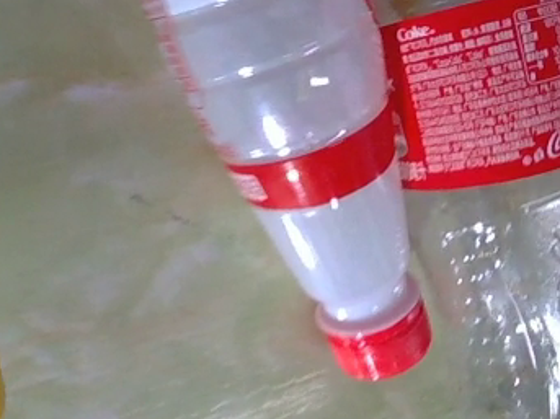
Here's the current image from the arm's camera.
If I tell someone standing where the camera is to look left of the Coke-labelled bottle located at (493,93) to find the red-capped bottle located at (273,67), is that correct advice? yes
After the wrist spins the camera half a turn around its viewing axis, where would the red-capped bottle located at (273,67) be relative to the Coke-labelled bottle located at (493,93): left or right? right
